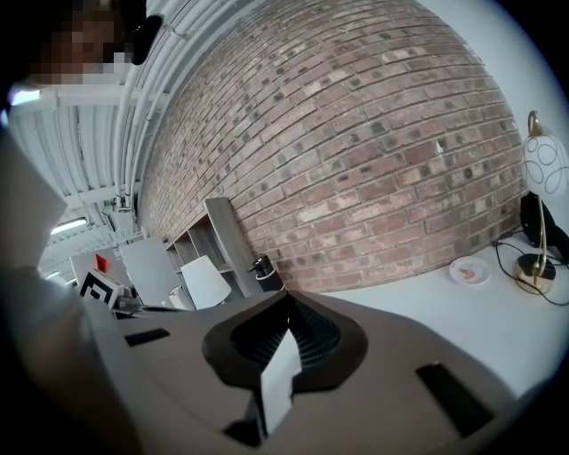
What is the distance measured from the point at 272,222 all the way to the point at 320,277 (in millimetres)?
309

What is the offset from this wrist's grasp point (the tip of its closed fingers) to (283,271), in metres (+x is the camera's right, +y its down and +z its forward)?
(-0.017, 0.161, 0.508)

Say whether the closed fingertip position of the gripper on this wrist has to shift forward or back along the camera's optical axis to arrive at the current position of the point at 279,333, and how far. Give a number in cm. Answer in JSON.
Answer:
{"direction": "back", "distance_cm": 1.8}

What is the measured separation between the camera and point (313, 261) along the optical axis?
1.750 ft

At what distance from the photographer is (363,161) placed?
0.364m

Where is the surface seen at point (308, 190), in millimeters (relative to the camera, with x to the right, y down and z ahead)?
(73, -125, 464)

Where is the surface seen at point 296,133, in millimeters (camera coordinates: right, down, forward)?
(29, -327, 423)

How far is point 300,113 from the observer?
0.395 m

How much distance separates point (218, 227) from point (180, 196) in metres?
0.667

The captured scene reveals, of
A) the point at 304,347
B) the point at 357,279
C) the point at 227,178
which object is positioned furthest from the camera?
the point at 227,178

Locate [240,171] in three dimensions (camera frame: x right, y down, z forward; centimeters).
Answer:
(-21.6, -24.8, 56.4)

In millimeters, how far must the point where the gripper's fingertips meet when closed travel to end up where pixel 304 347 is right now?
50

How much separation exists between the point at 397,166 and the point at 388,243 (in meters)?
0.248

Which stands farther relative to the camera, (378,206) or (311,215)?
(311,215)

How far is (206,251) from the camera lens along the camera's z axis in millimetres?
700

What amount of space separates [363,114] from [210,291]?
31.14 inches

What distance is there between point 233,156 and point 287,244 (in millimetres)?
474

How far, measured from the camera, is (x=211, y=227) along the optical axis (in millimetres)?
732

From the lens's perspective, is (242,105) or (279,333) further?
(242,105)

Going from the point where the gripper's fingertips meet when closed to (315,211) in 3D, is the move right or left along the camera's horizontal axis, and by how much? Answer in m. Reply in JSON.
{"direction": "right", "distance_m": 0.103}

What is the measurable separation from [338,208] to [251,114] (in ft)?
1.744

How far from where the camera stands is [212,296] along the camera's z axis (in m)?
0.415

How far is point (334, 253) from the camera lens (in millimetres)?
485

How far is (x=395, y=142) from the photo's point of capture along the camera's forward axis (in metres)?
0.306

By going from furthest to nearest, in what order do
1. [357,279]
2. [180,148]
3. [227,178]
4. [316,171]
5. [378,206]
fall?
[180,148] > [227,178] > [357,279] > [316,171] > [378,206]

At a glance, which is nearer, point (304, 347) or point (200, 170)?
point (304, 347)

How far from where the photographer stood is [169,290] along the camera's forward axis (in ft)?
3.423
